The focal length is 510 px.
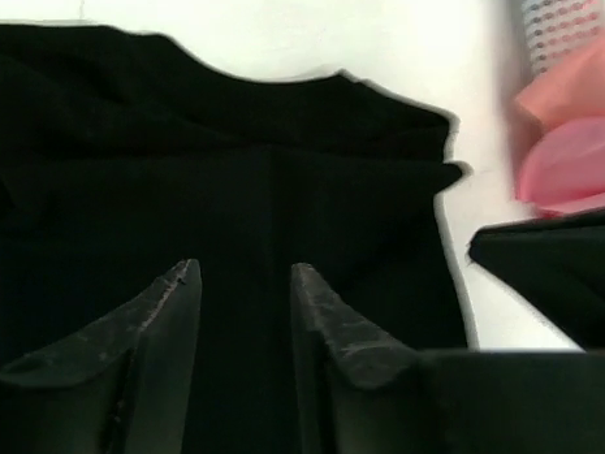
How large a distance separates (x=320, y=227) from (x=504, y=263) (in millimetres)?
99

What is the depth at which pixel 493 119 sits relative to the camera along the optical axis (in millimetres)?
459

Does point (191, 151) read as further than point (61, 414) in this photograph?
Yes

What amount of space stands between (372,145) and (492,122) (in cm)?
17.5

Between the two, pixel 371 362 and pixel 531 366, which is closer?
pixel 531 366

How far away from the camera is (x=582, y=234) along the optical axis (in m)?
0.257

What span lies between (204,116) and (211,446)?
0.562ft

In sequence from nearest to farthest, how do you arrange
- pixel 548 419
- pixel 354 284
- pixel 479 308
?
pixel 548 419 → pixel 354 284 → pixel 479 308

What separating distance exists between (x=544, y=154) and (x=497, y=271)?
22.6 centimetres

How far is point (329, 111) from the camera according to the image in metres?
0.323

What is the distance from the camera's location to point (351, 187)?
31.2 cm

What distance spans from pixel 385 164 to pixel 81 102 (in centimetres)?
18.6

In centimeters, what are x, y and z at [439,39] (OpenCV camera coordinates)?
(10.6, -14.7, 40.4)

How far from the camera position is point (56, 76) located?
211 millimetres

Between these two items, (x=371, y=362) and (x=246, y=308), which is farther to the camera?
(x=246, y=308)

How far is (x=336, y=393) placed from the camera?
0.068 meters

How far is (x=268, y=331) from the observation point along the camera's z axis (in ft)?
0.922

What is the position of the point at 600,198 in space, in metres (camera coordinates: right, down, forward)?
(0.244, -0.024, 0.436)

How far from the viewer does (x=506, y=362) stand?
0.118 feet

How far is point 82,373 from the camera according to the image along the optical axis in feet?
0.223

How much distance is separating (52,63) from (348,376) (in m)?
0.203

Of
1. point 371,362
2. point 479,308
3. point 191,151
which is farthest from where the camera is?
point 479,308

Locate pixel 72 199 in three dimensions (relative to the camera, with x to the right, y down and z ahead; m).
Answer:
(-0.099, -0.012, 0.211)
